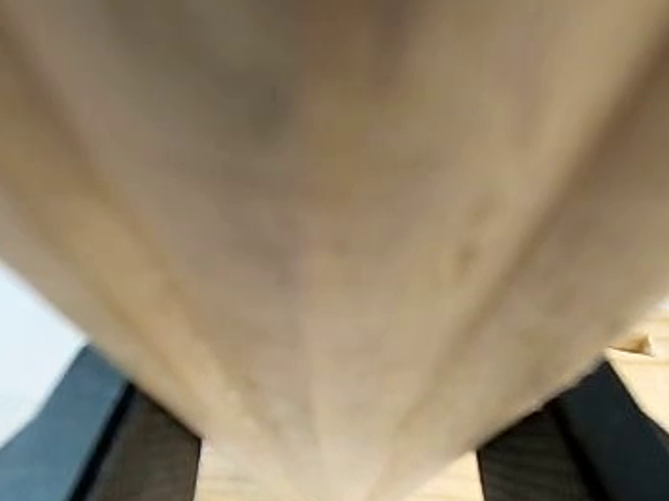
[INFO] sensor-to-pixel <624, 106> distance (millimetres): 49
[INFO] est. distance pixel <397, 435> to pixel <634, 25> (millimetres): 51
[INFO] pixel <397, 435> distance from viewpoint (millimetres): 72
